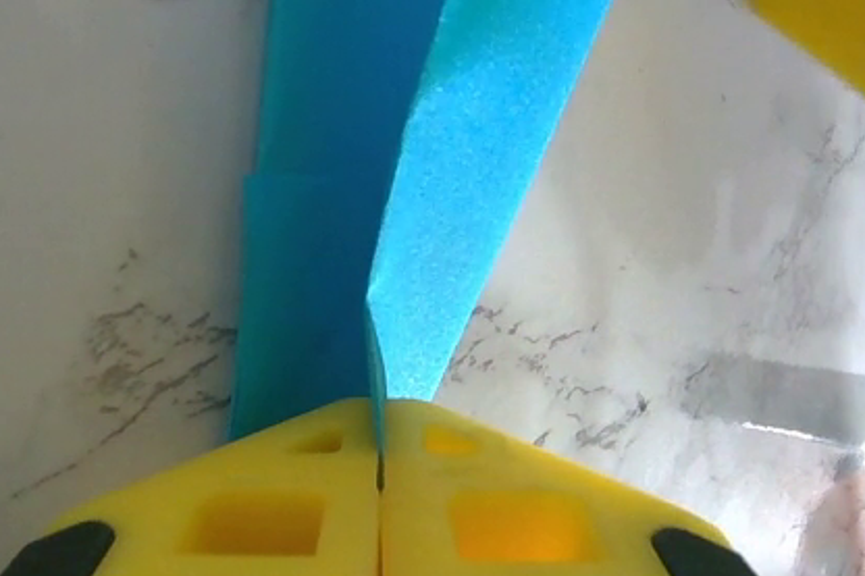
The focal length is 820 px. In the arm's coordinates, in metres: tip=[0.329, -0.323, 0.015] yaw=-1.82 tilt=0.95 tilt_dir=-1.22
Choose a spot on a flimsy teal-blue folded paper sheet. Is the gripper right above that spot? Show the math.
Flimsy teal-blue folded paper sheet: pixel (337, 5)
Spot straight below the gripper: (345, 430)
Gap right in the image ≈ -0.010 m
Gap up in the image ≈ 0.049 m
Image right, in the arm's axes = (cos(yaw), sin(yaw)) = (cos(-1.82), sin(-1.82)) = (-0.247, -0.969)
Image up, in the arm's axes = (-sin(yaw), cos(yaw)) = (0.969, -0.247)
Move = gap right × image right + gap up × image up = -0.010 × (-0.247, -0.969) + 0.049 × (0.969, -0.247) = (0.050, -0.002) m
Target = tip + move = (0.329, -0.323) + (0.050, -0.002) = (0.379, -0.325) m
Distance to move = √(0.050² + (-0.002)²) = 0.050 m
Lined up (within 0.02 m)? 0.050 ≥ 0.02, so no
